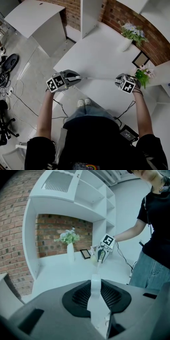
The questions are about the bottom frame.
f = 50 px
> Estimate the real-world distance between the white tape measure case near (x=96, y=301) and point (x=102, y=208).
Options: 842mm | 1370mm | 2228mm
842mm
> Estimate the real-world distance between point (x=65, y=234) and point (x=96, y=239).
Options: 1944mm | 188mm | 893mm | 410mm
410mm
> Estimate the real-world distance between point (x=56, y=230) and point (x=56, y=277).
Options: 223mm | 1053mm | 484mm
484mm
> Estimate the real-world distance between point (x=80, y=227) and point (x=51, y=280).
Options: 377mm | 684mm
684mm
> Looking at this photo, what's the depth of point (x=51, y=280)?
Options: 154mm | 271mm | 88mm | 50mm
271mm
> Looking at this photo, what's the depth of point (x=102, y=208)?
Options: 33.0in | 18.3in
18.3in
